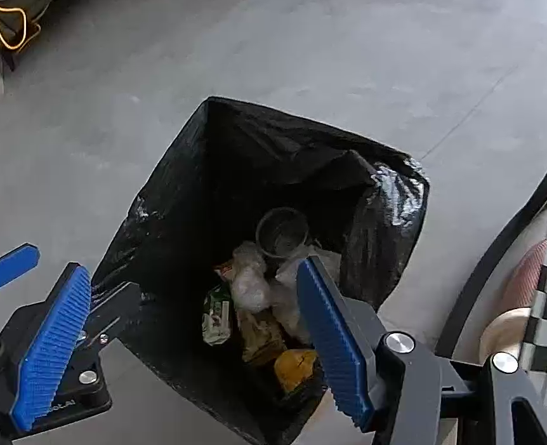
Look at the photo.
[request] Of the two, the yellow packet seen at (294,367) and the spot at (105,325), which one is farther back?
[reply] the yellow packet seen at (294,367)
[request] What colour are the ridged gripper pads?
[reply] Blue
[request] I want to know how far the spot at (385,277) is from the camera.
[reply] approx. 13.9 inches
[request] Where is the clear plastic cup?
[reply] It is inside the open bag, among other rubbish.
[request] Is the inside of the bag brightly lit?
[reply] No, the inside of the bag is dim and shadowy compared with the floor around it.
